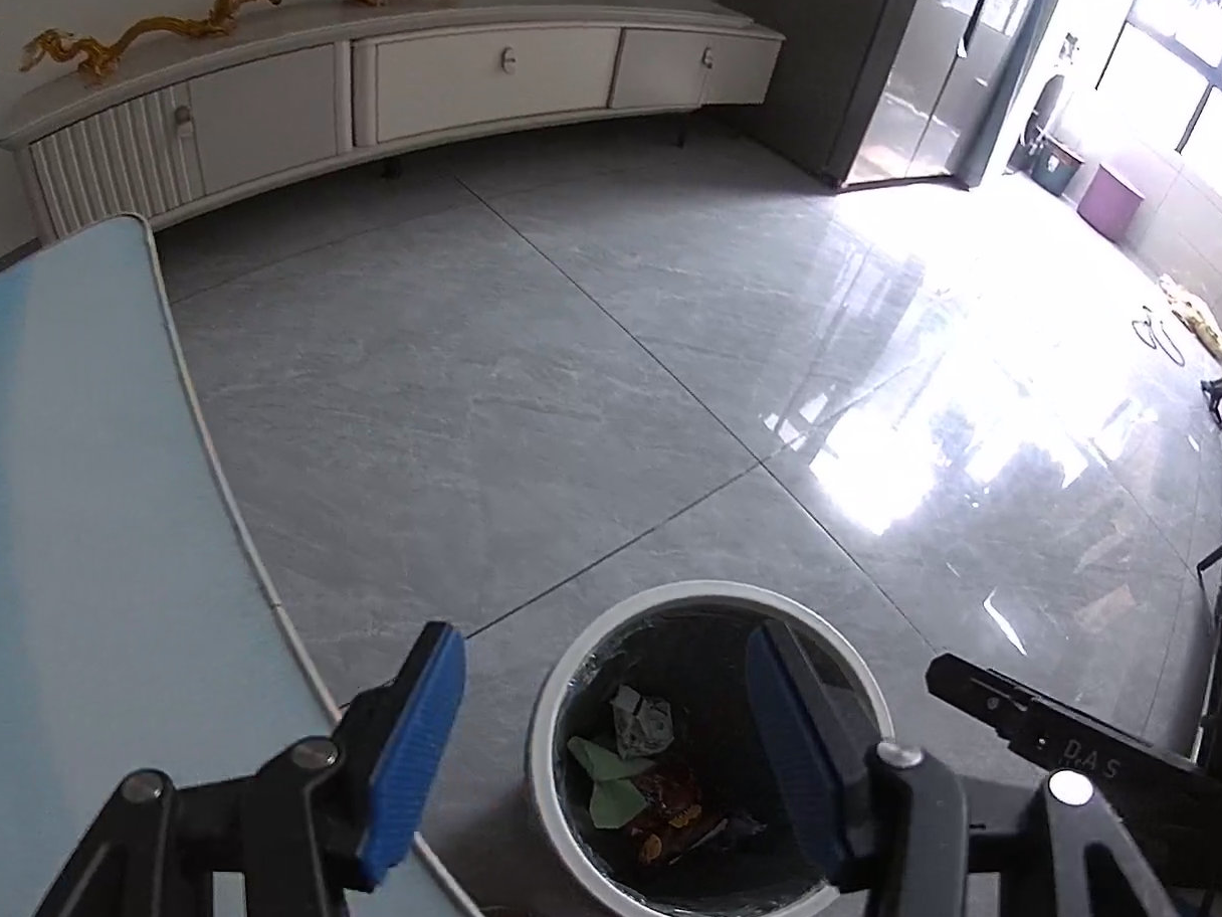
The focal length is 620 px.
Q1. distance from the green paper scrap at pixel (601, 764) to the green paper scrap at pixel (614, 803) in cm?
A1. around 3.9 cm

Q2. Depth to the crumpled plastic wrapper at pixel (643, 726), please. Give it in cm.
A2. around 49.5 cm

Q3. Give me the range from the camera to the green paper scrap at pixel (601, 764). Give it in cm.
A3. around 49.1 cm

